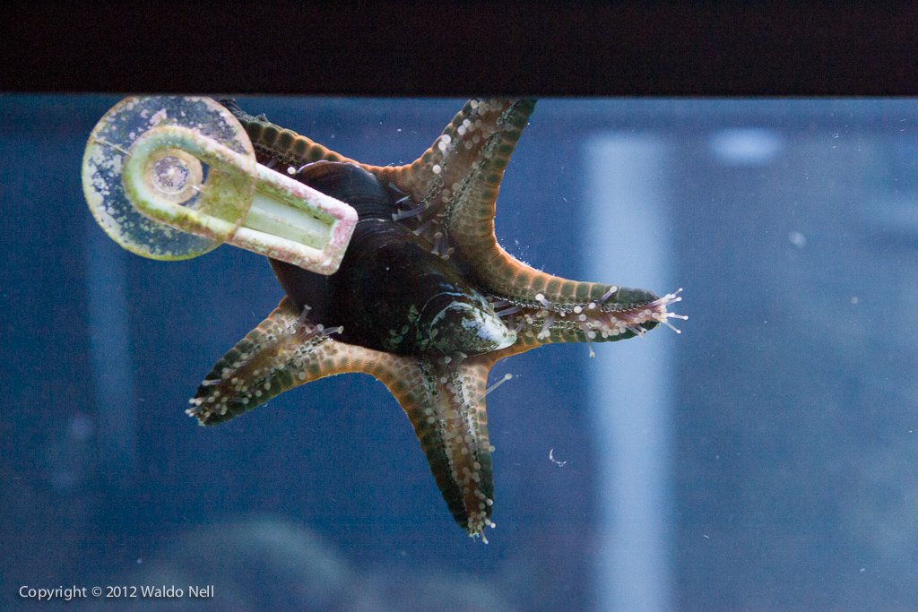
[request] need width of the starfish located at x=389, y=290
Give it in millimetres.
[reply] About 101 millimeters
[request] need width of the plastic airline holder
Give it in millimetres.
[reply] About 29 millimeters
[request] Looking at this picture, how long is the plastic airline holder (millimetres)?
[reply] About 52 millimeters
